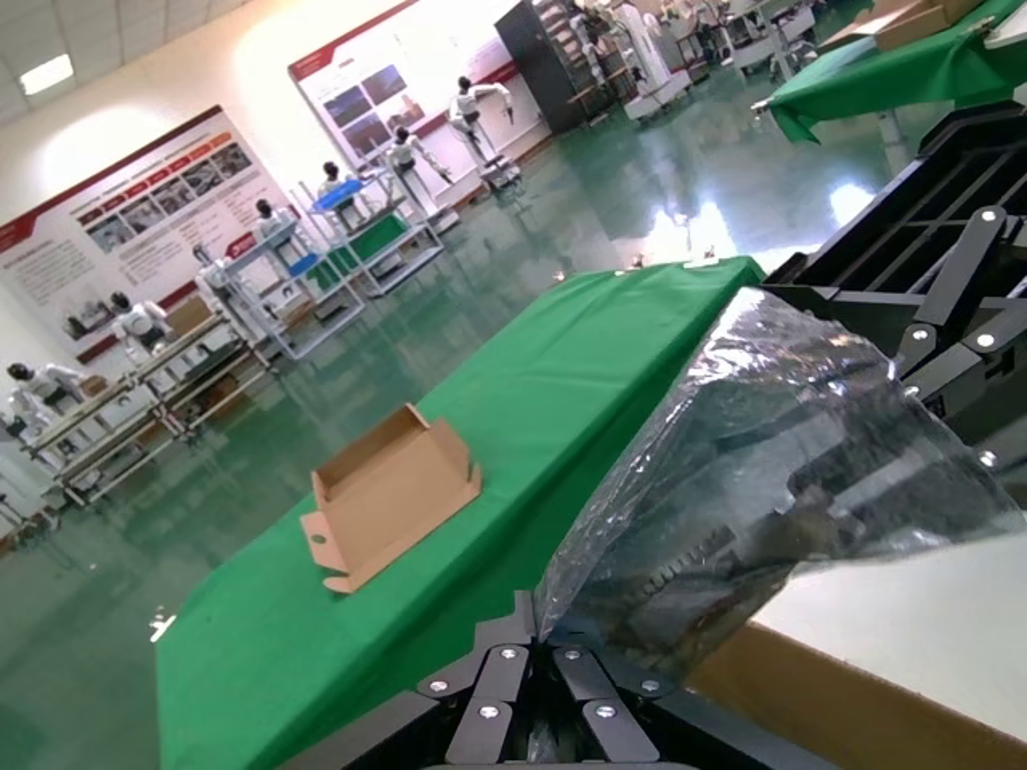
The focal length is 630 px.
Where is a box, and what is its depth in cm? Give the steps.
Pixel: (405, 477)
Opposite edges: (311, 549), (456, 437)
Size in pixels = √((456 − 311)² + (549 − 437)²) = 183 px
Actual size ≈ 29.1 cm
Distance from the camera = focal length × actual size / size in pixels = 630 × 29.1 / 183 = 100.2 cm
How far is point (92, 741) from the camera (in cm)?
259.5
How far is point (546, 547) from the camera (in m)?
0.91
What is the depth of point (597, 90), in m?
7.79
